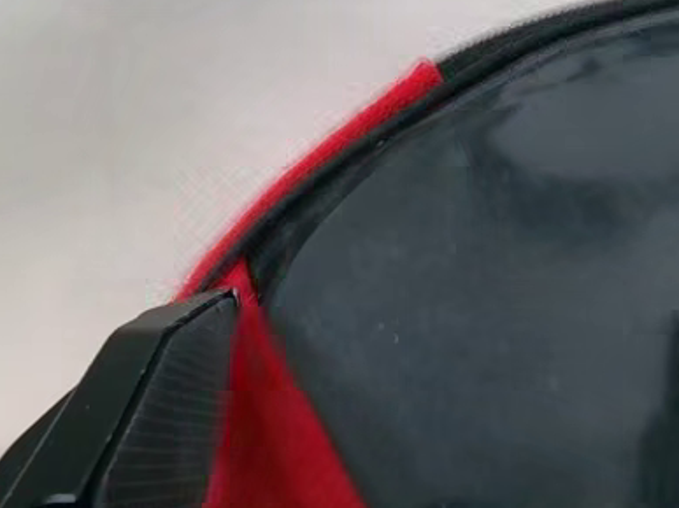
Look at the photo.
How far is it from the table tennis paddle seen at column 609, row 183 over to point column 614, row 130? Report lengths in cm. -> roughly 1.0 centimetres
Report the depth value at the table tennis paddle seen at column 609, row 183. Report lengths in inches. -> Around 4.4 inches.
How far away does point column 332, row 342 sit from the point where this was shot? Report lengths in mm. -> 104 millimetres from the camera.
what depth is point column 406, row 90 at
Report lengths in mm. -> Approximately 121 millimetres.
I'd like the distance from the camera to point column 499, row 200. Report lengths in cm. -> Roughly 11.3 centimetres from the viewpoint.
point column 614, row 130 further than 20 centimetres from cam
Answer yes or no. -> No
